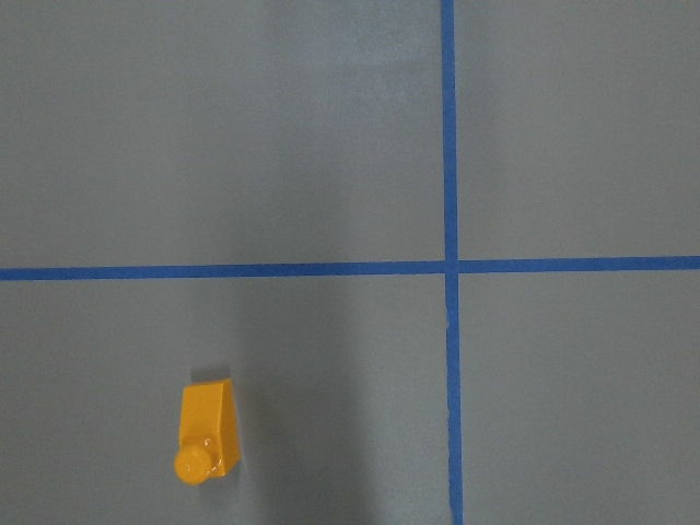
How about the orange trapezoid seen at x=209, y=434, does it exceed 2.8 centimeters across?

Yes.

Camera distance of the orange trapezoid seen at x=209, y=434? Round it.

In this image, the depth of the orange trapezoid seen at x=209, y=434 is roughly 36 centimeters.

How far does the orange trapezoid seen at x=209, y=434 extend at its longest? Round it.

The span of the orange trapezoid seen at x=209, y=434 along its longest direction is 7 centimeters.

